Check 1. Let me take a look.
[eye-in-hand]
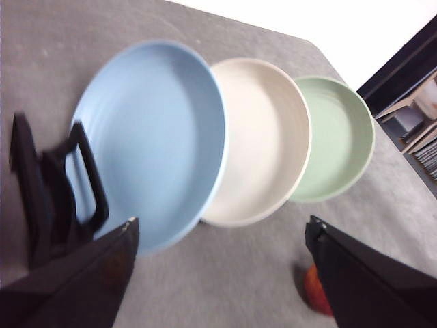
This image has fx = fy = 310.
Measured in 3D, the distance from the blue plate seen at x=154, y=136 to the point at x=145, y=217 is 8 centimeters.
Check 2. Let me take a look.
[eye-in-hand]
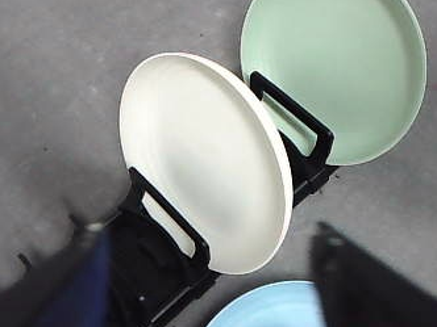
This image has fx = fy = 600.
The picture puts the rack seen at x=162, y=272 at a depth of 56 centimeters.
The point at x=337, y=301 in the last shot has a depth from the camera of 12 centimeters.
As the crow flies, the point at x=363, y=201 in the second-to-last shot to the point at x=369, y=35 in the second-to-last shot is 80 centimeters.
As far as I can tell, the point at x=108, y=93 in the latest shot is 68 centimeters from the camera.
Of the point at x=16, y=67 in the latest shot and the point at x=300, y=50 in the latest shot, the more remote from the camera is the point at x=16, y=67 in the latest shot.
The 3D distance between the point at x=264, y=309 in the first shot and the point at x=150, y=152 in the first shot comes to 24 centimeters.
